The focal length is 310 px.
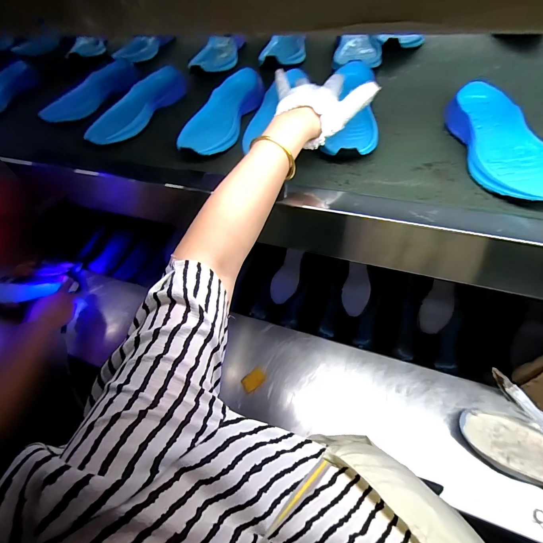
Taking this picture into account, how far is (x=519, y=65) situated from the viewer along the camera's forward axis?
0.562 m

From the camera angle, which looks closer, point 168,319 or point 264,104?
point 168,319

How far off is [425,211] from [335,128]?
15.2cm

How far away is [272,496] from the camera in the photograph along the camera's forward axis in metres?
0.201

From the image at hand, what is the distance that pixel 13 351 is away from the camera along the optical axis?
73.4cm

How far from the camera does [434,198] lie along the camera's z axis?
394 mm

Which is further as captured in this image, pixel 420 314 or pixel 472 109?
pixel 420 314

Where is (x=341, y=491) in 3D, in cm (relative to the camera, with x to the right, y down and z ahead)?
(5.3, 16.8, 23.6)

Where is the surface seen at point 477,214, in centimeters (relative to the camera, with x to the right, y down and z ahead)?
(24.5, -6.8, 36.9)

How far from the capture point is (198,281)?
27.1 centimetres

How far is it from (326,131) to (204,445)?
1.174 ft

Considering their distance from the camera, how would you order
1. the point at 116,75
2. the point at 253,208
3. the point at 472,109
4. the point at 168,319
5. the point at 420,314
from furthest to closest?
the point at 420,314
the point at 116,75
the point at 472,109
the point at 253,208
the point at 168,319

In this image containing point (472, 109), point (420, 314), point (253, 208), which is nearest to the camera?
point (253, 208)

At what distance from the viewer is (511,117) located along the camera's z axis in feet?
1.410

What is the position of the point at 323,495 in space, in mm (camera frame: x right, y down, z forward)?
(38, 163, 226)

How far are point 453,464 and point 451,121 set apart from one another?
60.0 cm

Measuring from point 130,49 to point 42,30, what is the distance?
26.1 cm

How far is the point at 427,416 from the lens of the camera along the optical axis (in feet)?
2.052

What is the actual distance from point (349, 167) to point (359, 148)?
0.109 ft

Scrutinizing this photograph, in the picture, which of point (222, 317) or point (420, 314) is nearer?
point (222, 317)

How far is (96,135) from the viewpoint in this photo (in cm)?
55.4

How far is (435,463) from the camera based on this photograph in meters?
0.589

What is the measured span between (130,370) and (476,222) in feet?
1.267
